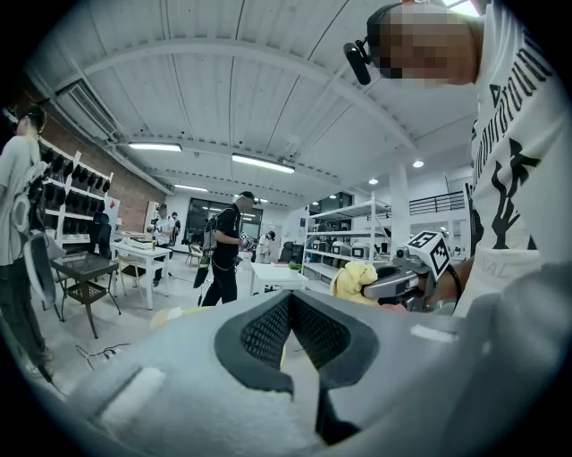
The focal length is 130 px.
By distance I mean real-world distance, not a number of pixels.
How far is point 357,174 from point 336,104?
1899 millimetres

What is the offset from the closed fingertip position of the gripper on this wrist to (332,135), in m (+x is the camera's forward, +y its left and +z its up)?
(1.863, -0.747, 1.583)

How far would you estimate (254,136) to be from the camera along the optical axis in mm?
2214

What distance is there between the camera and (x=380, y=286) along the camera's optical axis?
19.0 cm

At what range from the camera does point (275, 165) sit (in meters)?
2.541

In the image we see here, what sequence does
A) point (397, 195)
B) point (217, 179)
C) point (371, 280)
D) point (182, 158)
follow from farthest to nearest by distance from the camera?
point (217, 179), point (182, 158), point (397, 195), point (371, 280)

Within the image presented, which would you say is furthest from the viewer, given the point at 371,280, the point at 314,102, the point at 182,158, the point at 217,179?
the point at 217,179

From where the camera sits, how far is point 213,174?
4006 millimetres

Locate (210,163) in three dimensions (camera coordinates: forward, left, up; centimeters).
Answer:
(331.4, 219.3, 174.7)

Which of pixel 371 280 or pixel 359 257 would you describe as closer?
pixel 371 280

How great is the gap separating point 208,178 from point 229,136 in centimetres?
264.0

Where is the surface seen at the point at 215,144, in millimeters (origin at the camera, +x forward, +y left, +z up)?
(2390, 1520, 1715)

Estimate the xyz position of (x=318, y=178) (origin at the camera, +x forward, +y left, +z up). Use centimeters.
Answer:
(326.9, -76.9, 120.4)

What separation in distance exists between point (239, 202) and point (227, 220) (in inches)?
12.11

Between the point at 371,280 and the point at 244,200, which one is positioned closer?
the point at 371,280

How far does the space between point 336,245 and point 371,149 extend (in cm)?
195.9

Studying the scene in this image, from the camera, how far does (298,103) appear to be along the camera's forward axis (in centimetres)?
145.5

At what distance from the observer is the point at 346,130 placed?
5.932ft

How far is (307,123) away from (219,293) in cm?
277.2

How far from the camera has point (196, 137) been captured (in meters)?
2.140

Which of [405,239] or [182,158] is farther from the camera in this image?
[182,158]

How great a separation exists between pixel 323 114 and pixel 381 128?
3.030 ft

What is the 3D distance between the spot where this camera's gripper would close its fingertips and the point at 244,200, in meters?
1.652

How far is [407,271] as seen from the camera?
19.4 cm

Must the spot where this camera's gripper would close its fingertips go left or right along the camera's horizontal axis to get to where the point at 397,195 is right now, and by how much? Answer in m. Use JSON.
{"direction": "right", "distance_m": 1.833}

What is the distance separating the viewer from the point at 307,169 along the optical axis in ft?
10.403

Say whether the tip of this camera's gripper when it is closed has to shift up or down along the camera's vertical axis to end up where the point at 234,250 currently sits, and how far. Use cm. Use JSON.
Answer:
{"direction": "down", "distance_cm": 23.2}
